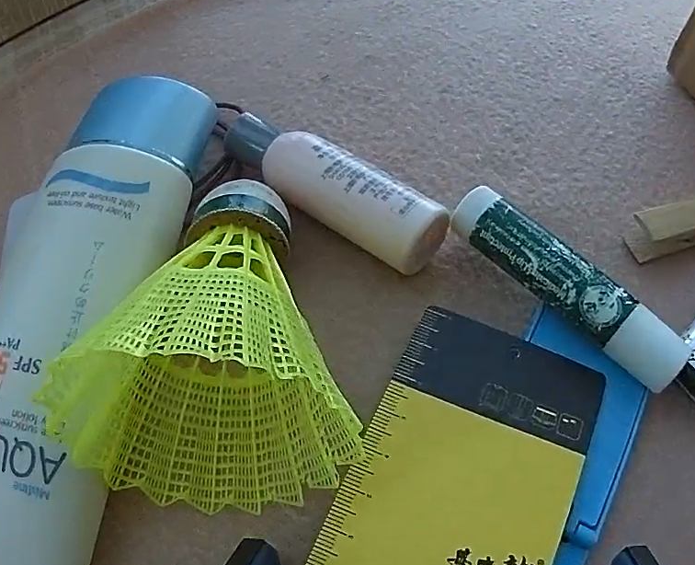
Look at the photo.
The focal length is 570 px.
Which is closer to where the photo was taken from, the spot at pixel (681, 261) or the spot at pixel (245, 487)? The spot at pixel (245, 487).
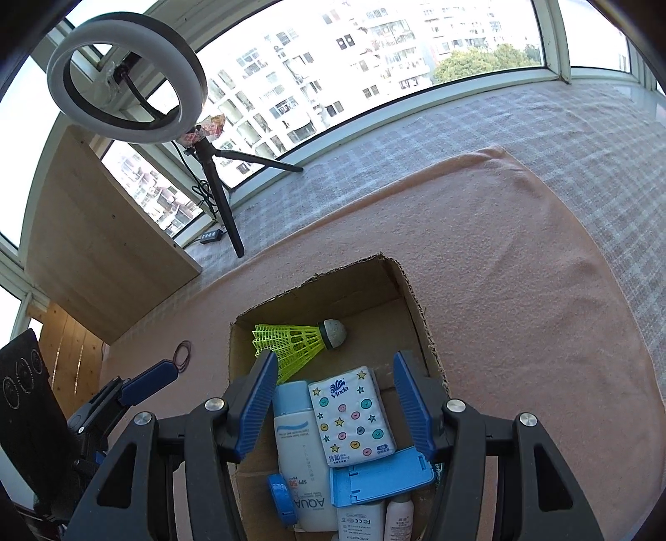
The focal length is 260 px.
Which is closer to where the photo was taken from, the spot at pixel (515, 159) or the spot at pixel (475, 101)? The spot at pixel (515, 159).
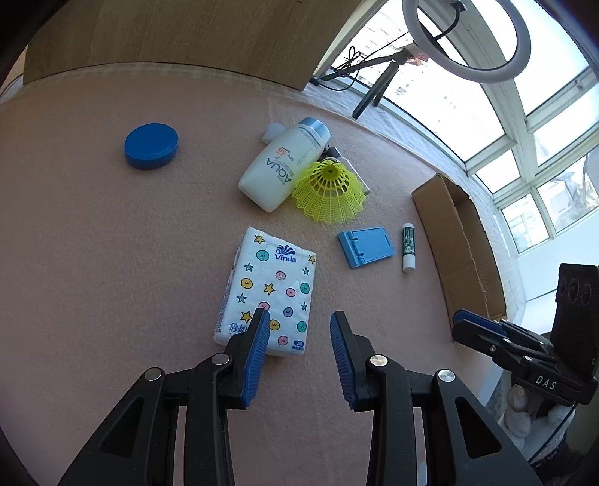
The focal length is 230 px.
Which is closer to where the photo was taken from, the spot at pixel (252, 238) or the spot at pixel (345, 293)? The spot at pixel (252, 238).
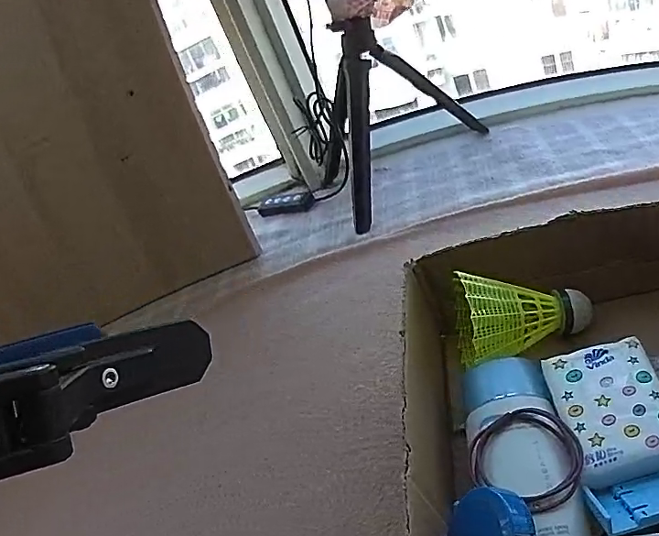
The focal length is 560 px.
Which is closer to where the photo was taken from, the spot at pixel (441, 459) or the spot at pixel (624, 432)? The spot at pixel (624, 432).
